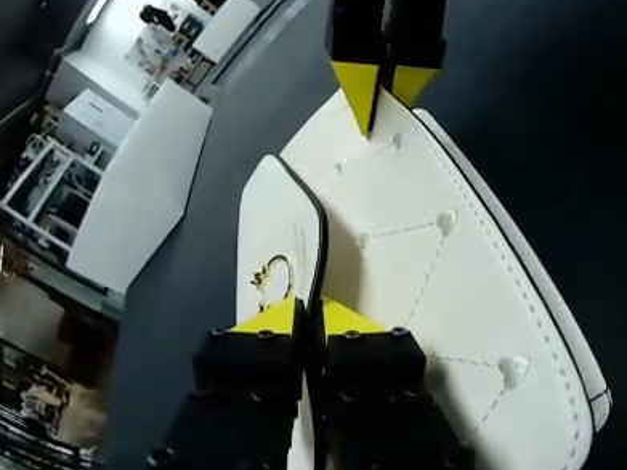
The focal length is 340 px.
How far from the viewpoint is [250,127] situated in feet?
1.540

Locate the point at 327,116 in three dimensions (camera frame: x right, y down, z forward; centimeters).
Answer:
(0.8, -6.4, 17.6)

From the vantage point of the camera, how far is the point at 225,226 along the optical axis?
370 millimetres

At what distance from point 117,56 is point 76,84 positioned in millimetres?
875

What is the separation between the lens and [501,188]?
14.1cm

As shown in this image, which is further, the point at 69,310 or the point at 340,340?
the point at 69,310

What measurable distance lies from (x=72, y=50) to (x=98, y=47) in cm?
56.6

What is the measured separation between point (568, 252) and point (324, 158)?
0.125 meters

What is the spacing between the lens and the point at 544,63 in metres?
0.138

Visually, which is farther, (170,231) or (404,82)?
(170,231)

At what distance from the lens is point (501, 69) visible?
6.40 inches

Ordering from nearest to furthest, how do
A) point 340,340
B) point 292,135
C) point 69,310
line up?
point 340,340 < point 292,135 < point 69,310

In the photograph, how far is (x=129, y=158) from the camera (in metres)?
0.482

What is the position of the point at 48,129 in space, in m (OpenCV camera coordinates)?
(-3.702, -1.305, 3.499)

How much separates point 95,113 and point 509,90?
209.17 inches

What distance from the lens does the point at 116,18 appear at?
408.4 cm

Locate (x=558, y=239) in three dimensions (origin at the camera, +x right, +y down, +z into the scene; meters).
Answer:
(0.098, 0.006, 0.110)

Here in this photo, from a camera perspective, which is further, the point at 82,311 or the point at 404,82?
the point at 82,311

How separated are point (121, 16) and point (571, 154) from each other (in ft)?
20.469

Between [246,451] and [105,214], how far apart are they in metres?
0.551

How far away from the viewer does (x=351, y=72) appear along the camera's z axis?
0.127 meters

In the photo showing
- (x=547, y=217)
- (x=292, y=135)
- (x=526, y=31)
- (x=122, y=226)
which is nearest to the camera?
(x=547, y=217)

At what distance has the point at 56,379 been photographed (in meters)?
3.049
